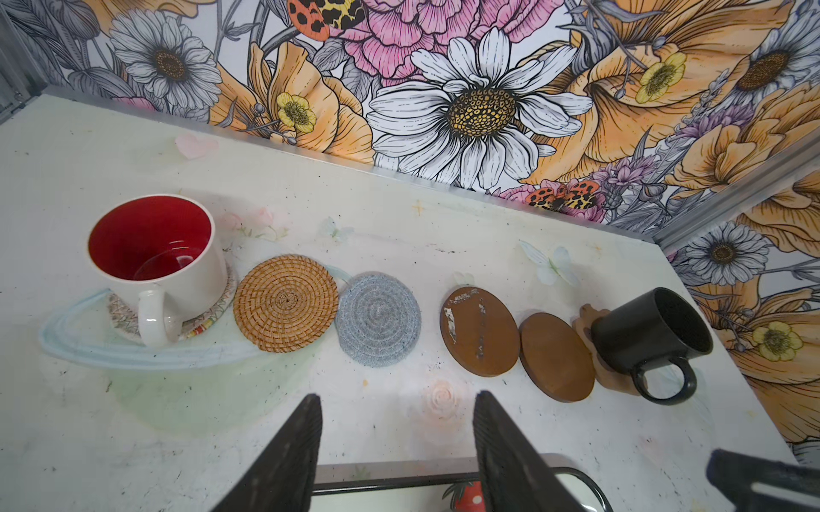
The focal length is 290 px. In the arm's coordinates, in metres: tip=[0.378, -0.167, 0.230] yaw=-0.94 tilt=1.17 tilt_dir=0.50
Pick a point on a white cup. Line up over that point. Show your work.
White cup: at (154, 262)
Going straight down, the gripper lands at: (322, 467)
Offset right in the image ≈ -0.192 m
Offset up in the image ≈ 0.154 m
Image right, in the arm's axes = (cos(yaw), sin(yaw)) = (cos(-0.94), sin(-0.94)) = (0.590, -0.808)
Image up, in the arm's axes = (-sin(yaw), cos(yaw)) = (0.808, 0.590)
Move = offset right * image right + offset up * image up = -0.192 * (0.590, -0.808) + 0.154 * (0.808, 0.590) = (0.011, 0.246) m
Goal = tip + move = (0.378, -0.167) + (0.011, 0.246) = (0.389, 0.079) m
Length of the move = sqrt(0.011^2 + 0.246^2) = 0.246 m
Lined up before moving (within 0.02 m)? 0.246 >= 0.02, so no
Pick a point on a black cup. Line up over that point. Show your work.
Black cup: at (651, 330)
Going straight down, the gripper lands at: (322, 467)
Offset right in the image ≈ 0.368 m
Offset up in the image ≈ 0.125 m
Image right, in the arm's axes = (cos(yaw), sin(yaw)) = (cos(-0.94), sin(-0.94)) = (0.590, -0.808)
Image up, in the arm's axes = (-sin(yaw), cos(yaw)) = (0.808, 0.590)
Move = offset right * image right + offset up * image up = 0.368 * (0.590, -0.808) + 0.125 * (0.808, 0.590) = (0.318, -0.224) m
Goal = tip + move = (0.378, -0.167) + (0.318, -0.224) = (0.696, -0.391) m
Length of the move = sqrt(0.318^2 + (-0.224)^2) = 0.389 m
Lined up before moving (within 0.02 m)? 0.389 >= 0.02, so no
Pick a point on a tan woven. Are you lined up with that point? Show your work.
Tan woven: at (285, 303)
Going straight down, the gripper lands at: (322, 467)
Offset right in the image ≈ -0.062 m
Offset up in the image ≈ 0.137 m
Image right, in the arm's axes = (cos(yaw), sin(yaw)) = (cos(-0.94), sin(-0.94)) = (0.590, -0.808)
Image up, in the arm's axes = (-sin(yaw), cos(yaw)) = (0.808, 0.590)
Move = offset right * image right + offset up * image up = -0.062 * (0.590, -0.808) + 0.137 * (0.808, 0.590) = (0.074, 0.131) m
Goal = tip + move = (0.378, -0.167) + (0.074, 0.131) = (0.452, -0.036) m
Length of the move = sqrt(0.074^2 + 0.131^2) = 0.150 m
Lined up (within 0.02 m)? 0.150 >= 0.02, so no
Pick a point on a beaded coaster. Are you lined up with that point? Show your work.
Beaded coaster: at (222, 301)
Going straight down, the gripper lands at: (322, 467)
Offset right in the image ≈ -0.123 m
Offset up in the image ≈ 0.130 m
Image right, in the arm's axes = (cos(yaw), sin(yaw)) = (cos(-0.94), sin(-0.94)) = (0.590, -0.808)
Image up, in the arm's axes = (-sin(yaw), cos(yaw)) = (0.808, 0.590)
Move = offset right * image right + offset up * image up = -0.123 * (0.590, -0.808) + 0.130 * (0.808, 0.590) = (0.032, 0.176) m
Goal = tip + move = (0.378, -0.167) + (0.032, 0.176) = (0.410, 0.009) m
Length of the move = sqrt(0.032^2 + 0.176^2) = 0.179 m
Lined up (within 0.02 m)? 0.179 >= 0.02, so no
